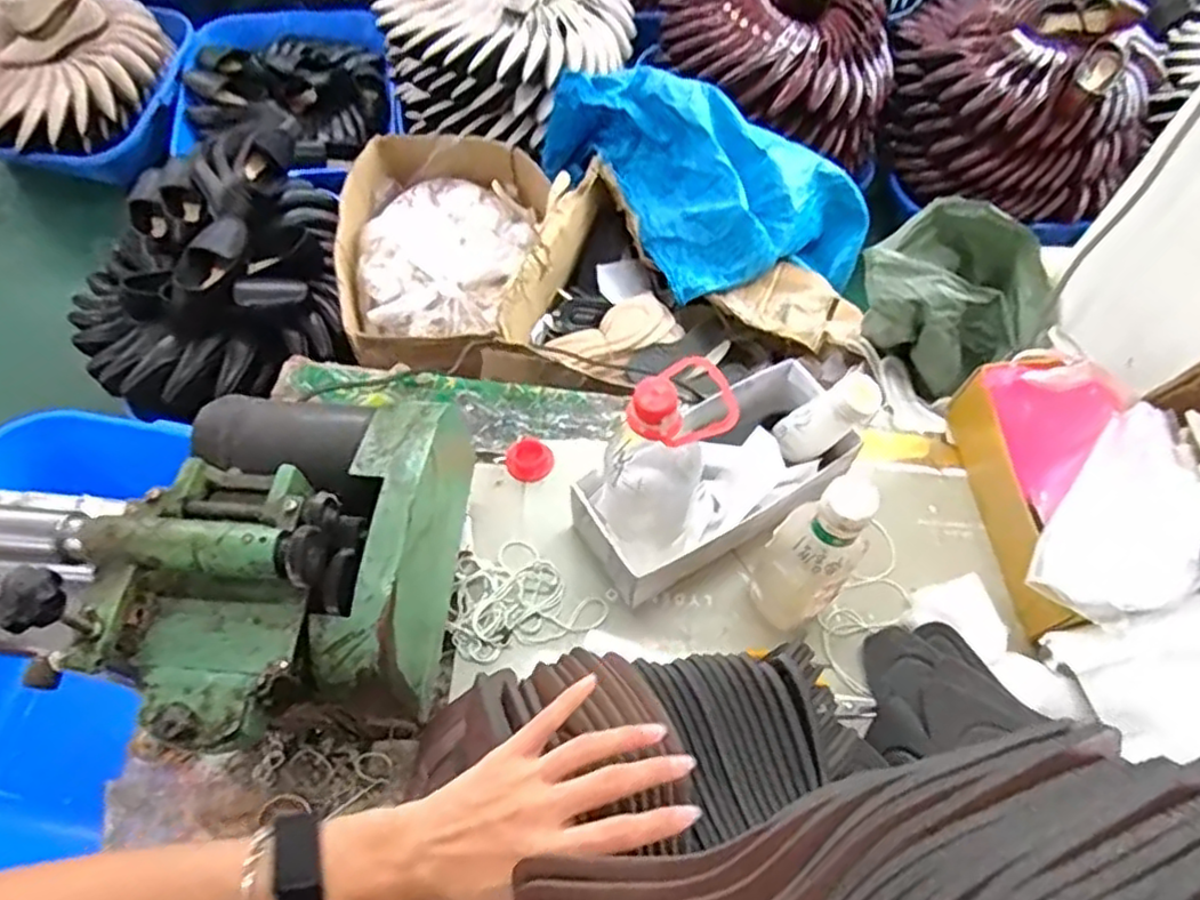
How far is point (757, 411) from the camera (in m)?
0.691
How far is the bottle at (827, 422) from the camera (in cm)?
71.7
